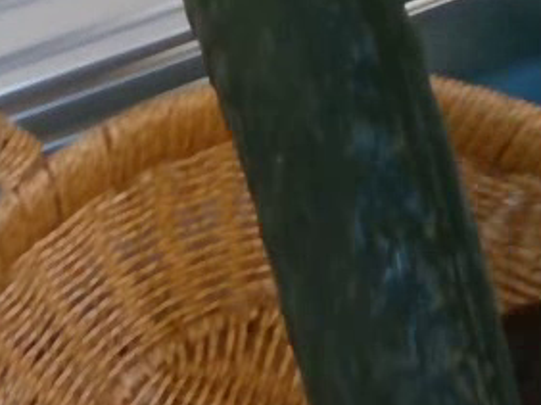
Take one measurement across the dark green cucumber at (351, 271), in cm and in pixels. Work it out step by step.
Physical size ≈ 3.0 cm
Edge pixels: (280, 294), (476, 232)
Size in pixels = √((476 - 280)² + (294 - 232)²) = 206 px
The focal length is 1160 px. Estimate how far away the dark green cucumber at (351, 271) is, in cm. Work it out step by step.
Distance from the camera = focal length · physical size / size in pixels = 1160 · 3.0 / 206 = 16.9 cm
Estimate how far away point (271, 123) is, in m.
0.169
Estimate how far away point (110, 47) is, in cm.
49.6
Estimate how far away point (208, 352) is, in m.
0.394
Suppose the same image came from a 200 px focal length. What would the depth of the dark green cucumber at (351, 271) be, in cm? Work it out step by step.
Distance from the camera = focal length · physical size / size in pixels = 200 · 3.0 / 206 = 2.9 cm
